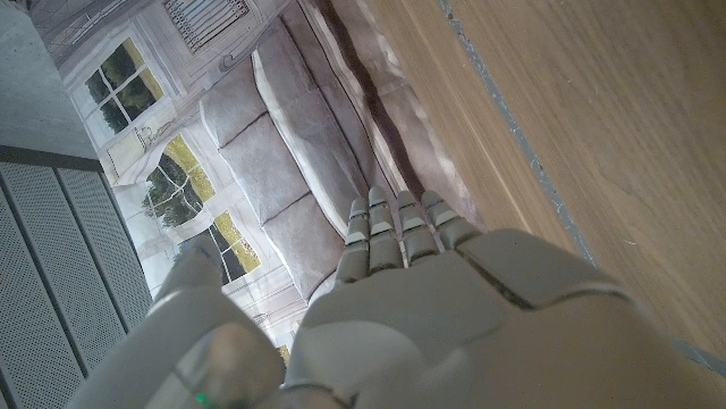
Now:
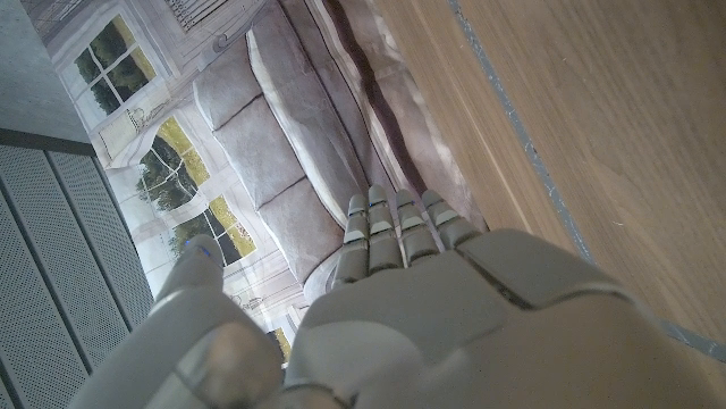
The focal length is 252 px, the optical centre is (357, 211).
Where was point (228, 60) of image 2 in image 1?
[234, 80]
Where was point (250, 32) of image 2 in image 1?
[255, 52]
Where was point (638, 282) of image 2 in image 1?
[653, 302]
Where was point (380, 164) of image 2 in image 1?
[384, 177]
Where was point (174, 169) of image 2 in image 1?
[179, 186]
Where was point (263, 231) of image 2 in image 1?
[268, 246]
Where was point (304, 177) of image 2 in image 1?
[309, 193]
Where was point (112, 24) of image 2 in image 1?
[122, 47]
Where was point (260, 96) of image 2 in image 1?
[265, 113]
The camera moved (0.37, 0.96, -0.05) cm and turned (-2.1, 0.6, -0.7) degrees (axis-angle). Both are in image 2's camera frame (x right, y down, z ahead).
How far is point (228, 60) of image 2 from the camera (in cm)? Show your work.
Match in image 1: (234, 80)
Lens distortion: small, but non-square pixels can throw off triangulation
Depth by eye: about 56.5 cm
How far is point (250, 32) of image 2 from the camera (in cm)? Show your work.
Match in image 1: (255, 52)
Lens distortion: small, but non-square pixels can throw off triangulation
Depth by eye: about 56.0 cm
